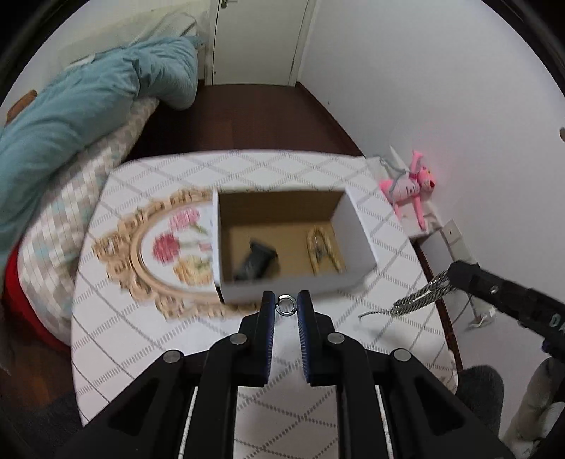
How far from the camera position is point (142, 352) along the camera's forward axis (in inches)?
7.48

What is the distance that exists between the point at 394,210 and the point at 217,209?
76.2 centimetres

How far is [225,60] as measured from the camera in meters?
1.466

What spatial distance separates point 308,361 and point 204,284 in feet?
0.700

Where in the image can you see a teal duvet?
(81,117)

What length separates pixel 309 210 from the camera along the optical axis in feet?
1.025

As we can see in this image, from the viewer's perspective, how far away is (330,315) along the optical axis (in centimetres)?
26.3

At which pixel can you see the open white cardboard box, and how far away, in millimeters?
(357,226), 269 millimeters

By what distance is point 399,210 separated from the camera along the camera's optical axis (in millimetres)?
785

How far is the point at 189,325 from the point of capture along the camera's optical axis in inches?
8.79

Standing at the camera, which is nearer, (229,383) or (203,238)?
(229,383)

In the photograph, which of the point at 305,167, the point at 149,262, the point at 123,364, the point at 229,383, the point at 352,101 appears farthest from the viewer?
the point at 352,101

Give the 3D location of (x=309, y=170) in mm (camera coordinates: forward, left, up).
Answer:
(409, -48, 138)

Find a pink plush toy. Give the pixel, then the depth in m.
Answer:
[409,186], 0.740 m

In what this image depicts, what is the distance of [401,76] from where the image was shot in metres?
0.699

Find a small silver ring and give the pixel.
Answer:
[286,305]

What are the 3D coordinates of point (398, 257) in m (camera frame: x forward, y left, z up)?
(0.333, -0.193, -0.029)

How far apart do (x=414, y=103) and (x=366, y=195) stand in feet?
2.399

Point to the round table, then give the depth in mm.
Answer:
[388,339], 254 mm

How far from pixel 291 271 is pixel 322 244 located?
64 mm

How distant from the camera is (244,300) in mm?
246

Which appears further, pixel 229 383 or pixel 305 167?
pixel 305 167
